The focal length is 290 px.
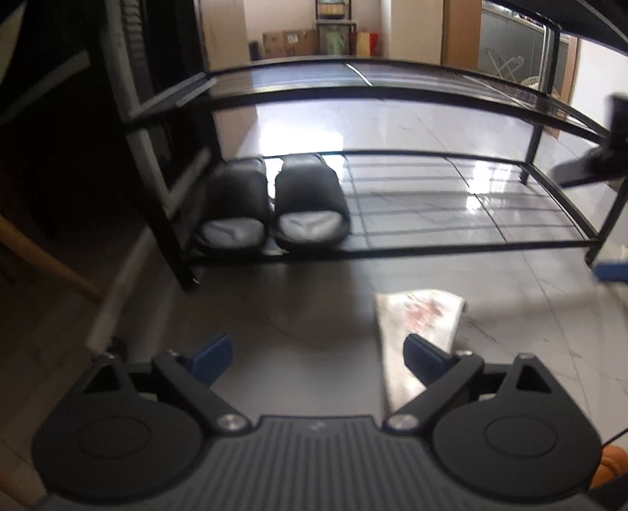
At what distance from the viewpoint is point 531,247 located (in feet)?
1.213

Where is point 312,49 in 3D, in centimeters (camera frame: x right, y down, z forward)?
(-2.8, -196.1, 208.3)

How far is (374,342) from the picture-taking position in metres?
0.337

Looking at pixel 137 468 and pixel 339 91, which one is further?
pixel 339 91

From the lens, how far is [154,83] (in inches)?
15.74

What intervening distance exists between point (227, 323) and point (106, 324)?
16.1 centimetres

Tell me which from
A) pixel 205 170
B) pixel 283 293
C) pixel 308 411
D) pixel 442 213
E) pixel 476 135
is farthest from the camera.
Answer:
pixel 476 135

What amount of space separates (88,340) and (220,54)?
656 millimetres

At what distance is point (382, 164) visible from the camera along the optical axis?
2.109 ft

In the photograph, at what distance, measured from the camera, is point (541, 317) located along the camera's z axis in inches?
13.22

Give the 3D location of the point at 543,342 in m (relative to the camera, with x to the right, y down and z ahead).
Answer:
(0.322, 0.105, 0.307)

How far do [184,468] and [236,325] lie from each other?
331mm

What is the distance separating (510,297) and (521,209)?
283 mm

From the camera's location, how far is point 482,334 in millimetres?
330

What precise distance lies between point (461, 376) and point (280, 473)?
0.197ft

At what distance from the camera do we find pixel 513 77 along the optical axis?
1697 millimetres

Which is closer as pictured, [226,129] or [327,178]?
[327,178]

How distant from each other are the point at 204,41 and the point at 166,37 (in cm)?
7.7

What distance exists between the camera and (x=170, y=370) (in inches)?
3.08

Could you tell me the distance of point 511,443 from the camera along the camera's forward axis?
0.143 ft

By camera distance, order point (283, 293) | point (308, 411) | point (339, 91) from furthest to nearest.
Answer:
point (283, 293) > point (308, 411) > point (339, 91)

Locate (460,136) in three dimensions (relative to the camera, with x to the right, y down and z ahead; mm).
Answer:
(478, -429, 802)
